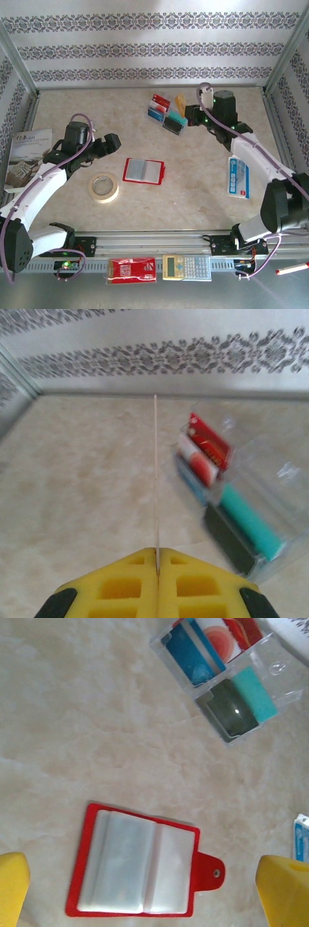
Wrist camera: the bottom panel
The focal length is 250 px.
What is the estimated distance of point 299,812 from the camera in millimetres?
534

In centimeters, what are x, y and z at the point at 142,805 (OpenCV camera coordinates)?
(-1.4, 3.9, 29.6)

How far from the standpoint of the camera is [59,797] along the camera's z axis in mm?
238

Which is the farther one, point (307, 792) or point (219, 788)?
point (307, 792)

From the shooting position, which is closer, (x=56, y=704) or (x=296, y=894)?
(x=296, y=894)

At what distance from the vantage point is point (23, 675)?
234mm

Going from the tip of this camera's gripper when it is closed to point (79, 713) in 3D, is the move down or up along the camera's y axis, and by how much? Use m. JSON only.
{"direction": "up", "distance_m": 0.098}

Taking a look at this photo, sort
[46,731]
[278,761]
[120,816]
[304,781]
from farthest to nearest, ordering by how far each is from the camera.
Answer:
[304,781]
[278,761]
[120,816]
[46,731]

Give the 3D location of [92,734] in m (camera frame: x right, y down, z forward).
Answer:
(-0.067, -0.040, 0.270)

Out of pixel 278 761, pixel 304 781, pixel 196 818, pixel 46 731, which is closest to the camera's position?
pixel 46 731

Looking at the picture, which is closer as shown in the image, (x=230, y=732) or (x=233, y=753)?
(x=230, y=732)

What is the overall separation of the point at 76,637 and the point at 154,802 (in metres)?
0.21

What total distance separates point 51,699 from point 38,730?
0.04 meters

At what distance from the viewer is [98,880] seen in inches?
9.44

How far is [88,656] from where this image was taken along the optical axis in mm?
281

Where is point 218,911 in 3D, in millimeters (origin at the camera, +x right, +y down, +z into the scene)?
(87, 189, 346)

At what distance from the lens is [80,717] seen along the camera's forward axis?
0.27 meters

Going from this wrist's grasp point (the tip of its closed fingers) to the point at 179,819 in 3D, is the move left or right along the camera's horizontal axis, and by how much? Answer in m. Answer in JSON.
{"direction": "right", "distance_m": 0.037}

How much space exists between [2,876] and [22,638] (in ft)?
0.80

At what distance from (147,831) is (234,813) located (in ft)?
0.58

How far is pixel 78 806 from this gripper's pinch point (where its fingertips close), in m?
0.17

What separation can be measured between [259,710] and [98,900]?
32.6cm

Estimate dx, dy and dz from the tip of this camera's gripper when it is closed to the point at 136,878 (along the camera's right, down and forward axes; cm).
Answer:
(-1.4, 7.7, 17.1)

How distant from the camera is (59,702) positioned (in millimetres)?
252

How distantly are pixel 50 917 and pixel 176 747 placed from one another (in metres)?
0.24

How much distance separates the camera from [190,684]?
0.37 m

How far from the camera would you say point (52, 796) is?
0.23 m
